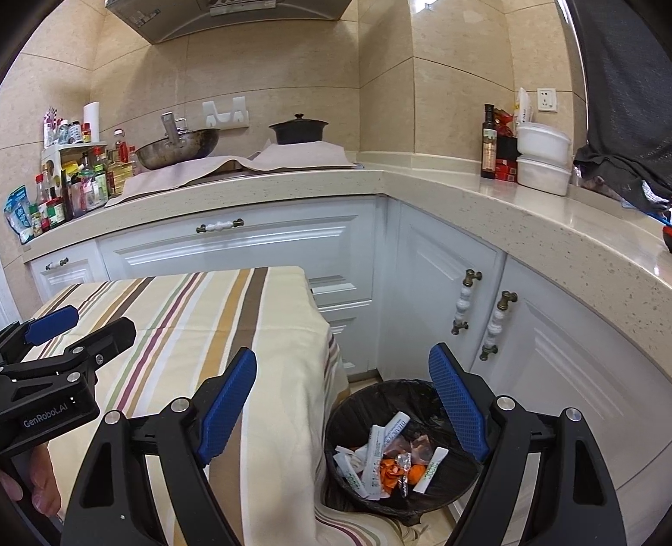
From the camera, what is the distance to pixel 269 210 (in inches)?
23.68

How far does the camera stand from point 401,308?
0.678 metres

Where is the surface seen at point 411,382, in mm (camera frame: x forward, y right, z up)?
(468, 146, -211)

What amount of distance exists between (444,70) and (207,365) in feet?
3.062

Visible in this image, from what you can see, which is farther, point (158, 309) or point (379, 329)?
point (379, 329)

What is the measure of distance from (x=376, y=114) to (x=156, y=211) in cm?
83.1

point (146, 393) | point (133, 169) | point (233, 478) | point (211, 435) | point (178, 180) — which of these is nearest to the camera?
point (211, 435)

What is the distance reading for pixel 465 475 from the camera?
285 millimetres

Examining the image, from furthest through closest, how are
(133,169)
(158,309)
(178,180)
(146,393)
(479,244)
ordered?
1. (133,169)
2. (178,180)
3. (158,309)
4. (479,244)
5. (146,393)

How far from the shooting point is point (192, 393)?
243 mm

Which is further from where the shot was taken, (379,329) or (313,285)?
(379,329)

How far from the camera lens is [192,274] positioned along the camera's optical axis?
1.726ft

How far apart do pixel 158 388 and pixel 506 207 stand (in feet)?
1.542

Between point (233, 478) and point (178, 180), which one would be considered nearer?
point (233, 478)

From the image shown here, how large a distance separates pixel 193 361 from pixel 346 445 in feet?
0.980

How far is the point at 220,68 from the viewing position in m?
0.809

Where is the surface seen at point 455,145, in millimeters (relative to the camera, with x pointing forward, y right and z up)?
(701, 371, 404)

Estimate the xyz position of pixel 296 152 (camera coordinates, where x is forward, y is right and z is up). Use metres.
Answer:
(0.706, -0.116, 0.348)

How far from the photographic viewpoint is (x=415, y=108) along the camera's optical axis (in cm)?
63.0

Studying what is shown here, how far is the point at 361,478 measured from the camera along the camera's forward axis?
1.064 feet

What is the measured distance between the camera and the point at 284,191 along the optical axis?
578mm

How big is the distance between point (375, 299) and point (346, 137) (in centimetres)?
75.5

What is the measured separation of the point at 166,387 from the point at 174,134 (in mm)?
646
